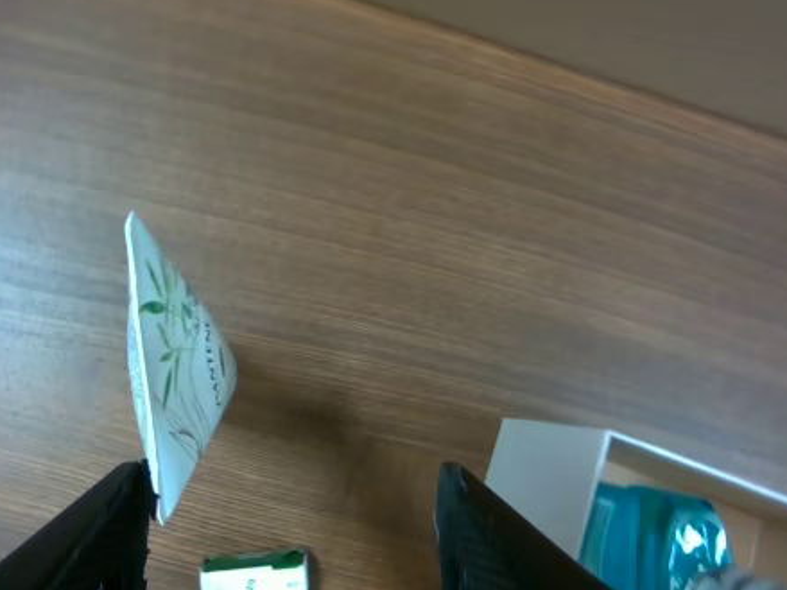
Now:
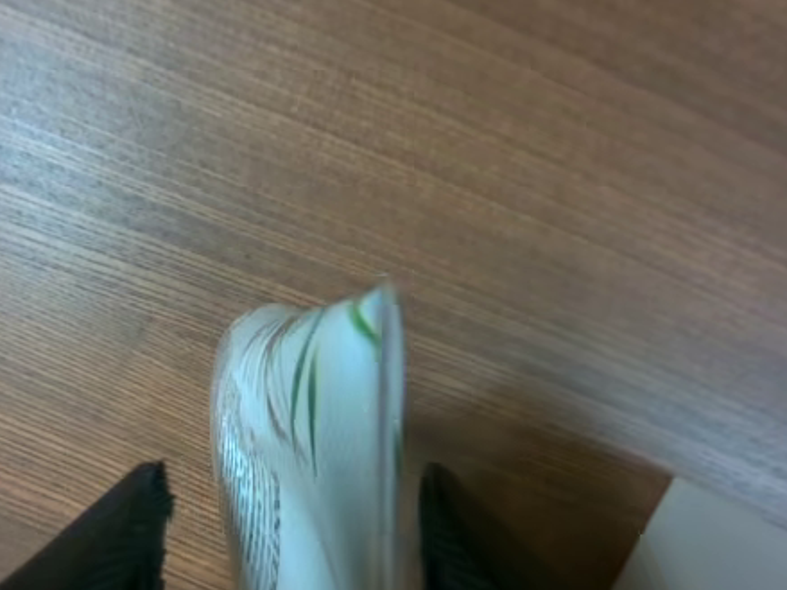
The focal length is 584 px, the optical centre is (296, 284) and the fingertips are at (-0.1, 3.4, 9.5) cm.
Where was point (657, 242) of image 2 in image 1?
[449, 253]
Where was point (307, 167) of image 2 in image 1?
[199, 240]
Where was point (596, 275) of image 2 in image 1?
[411, 282]
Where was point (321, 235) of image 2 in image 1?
[218, 285]
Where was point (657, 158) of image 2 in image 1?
[438, 198]
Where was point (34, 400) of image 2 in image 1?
[20, 433]
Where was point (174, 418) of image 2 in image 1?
[127, 431]
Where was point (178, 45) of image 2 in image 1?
[101, 174]
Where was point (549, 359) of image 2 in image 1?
[391, 345]
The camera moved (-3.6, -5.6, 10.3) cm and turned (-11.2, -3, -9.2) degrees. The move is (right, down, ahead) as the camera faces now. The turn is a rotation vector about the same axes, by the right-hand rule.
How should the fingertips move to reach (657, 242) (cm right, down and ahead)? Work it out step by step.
Match in image 1: (449, 253)
Lens distortion: small
Corrected for the turn = (449, 253) rotated by (11.2, 3, 9.2) degrees = (499, 164)
Parallax in x = 499 - 657 = -158 px
Pixels from centre = 499 - 296 = 203 px
Depth = (focal length * move right - pixels from centre * move ahead) / parallax = (584 * (-3.6) - 203 * 10.3) / (-158) = (-2102.4 - 2090.9) / (-158) = -4193.3 / (-158) = 26.5 cm
Right of the camera = (x - centre x) * depth / focal length = (657 - 296) * 26.5 / 584 = 16.4 cm
Down from the camera = (y - centre y) * depth / focal length = (242 - 284) * 26.5 / 584 = -1.9 cm
Offset = (right, down, depth) - fingertips = (16.4, -1.9, 26.5) - (-0.1, 3.4, 9.5) = (16.5, -5.3, 17.0) cm
Between the fingers? no
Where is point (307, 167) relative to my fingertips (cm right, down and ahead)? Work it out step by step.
Match in image 1: (199, 240)
Lens distortion: small
Corrected for the turn = (199, 240) rotated by (11.2, 3, 9.2) degrees = (245, 110)
Parallax in x = 245 - 307 = -62 px
Pixels from centre = 245 - 296 = -51 px
Depth = (focal length * move right - pixels from centre * move ahead) / parallax = (584 * (-3.6) - (-51) * 10.3) / (-62) = (-2102.4 - (-525.3)) / (-62) = -1577.1 / (-62) = 25.4 cm
Right of the camera = (x - centre x) * depth / focal length = (307 - 296) * 25.4 / 584 = 0.5 cm
Down from the camera = (y - centre y) * depth / focal length = (167 - 284) * 25.4 / 584 = -5.1 cm
Offset = (right, down, depth) - fingertips = (0.5, -5.1, 25.4) - (-0.1, 3.4, 9.5) = (0.6, -8.5, 15.9) cm
Between the fingers? no
